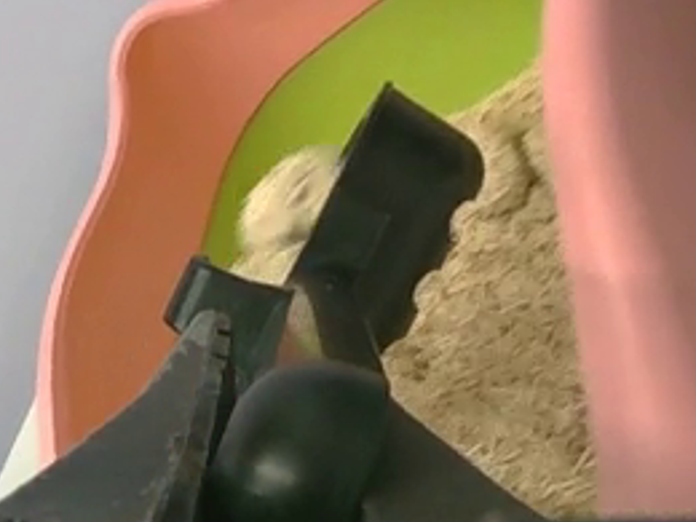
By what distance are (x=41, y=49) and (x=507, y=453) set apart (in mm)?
594

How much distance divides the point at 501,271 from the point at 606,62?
0.183 metres

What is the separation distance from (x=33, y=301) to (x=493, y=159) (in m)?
0.511

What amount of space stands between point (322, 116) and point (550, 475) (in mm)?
208

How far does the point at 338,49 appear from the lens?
446 mm

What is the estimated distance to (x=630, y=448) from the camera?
0.194m

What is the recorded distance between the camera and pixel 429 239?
0.203 metres

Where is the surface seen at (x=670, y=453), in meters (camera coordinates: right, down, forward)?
(0.058, 0.035, 0.194)

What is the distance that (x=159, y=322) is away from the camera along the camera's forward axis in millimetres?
422

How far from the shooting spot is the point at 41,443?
0.363 m

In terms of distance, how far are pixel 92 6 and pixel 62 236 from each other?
0.188 m

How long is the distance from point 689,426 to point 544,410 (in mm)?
144

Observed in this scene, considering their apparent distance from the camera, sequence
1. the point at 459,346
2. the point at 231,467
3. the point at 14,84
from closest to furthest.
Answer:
1. the point at 231,467
2. the point at 459,346
3. the point at 14,84

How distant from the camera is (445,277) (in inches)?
15.87

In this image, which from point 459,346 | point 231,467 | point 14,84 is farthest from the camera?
point 14,84

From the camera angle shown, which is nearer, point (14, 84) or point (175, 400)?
point (175, 400)

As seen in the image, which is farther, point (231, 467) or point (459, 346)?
point (459, 346)

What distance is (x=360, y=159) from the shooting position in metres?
0.197

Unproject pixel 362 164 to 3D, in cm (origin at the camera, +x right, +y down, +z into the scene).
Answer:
(0.3, -1.8, 19.7)

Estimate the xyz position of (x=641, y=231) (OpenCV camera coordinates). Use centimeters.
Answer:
(5.6, -0.6, 20.5)

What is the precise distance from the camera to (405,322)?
0.205 m

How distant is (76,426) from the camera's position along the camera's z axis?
36.8cm
